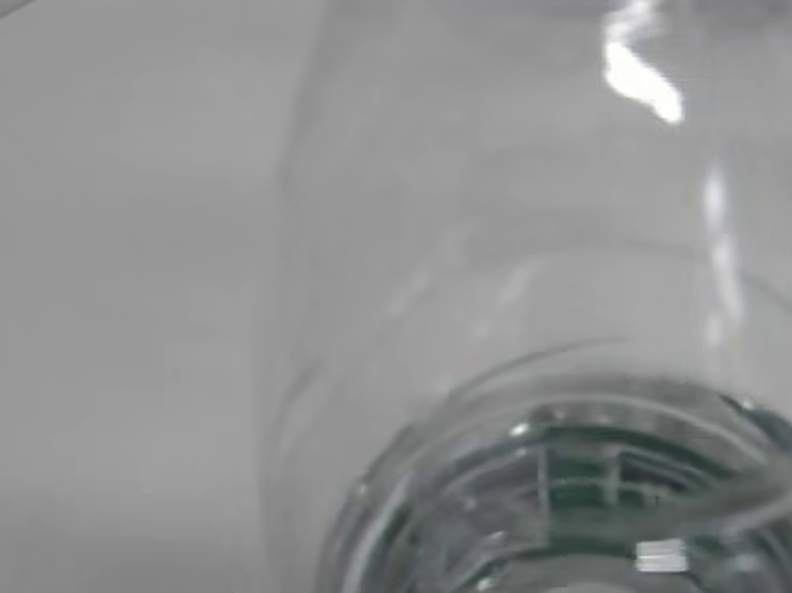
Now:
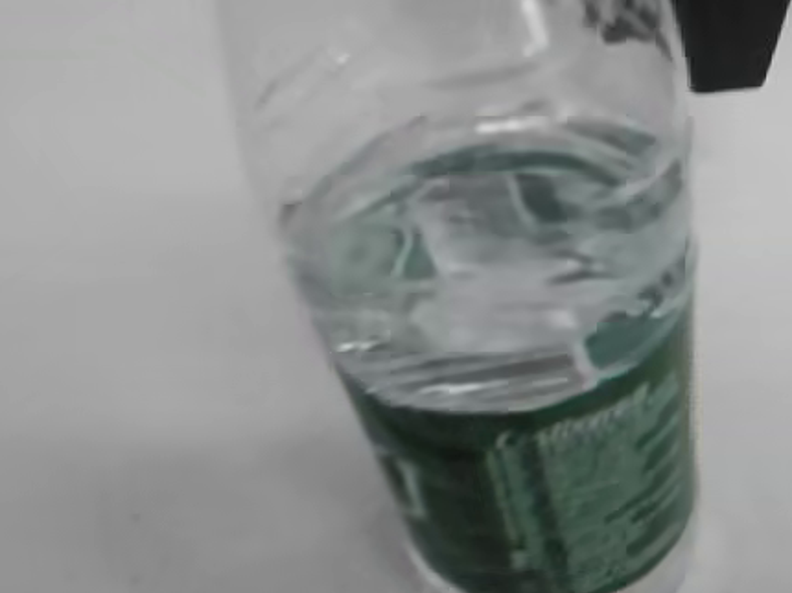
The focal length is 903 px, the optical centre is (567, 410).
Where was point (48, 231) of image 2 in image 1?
out of view
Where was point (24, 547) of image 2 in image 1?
out of view
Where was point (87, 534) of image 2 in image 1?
out of view
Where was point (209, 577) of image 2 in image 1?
out of view
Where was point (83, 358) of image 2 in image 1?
out of view
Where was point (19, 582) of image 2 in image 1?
out of view
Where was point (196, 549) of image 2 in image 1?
out of view
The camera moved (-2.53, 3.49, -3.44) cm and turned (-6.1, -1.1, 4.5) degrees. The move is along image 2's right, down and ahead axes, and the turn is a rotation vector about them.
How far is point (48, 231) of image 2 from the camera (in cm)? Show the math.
Same point in image 1: out of view, so can't triangulate
Estimated depth ~ 30.8 cm
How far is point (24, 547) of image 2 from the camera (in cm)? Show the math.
Same point in image 1: out of view, so can't triangulate
Estimated depth ~ 21.7 cm
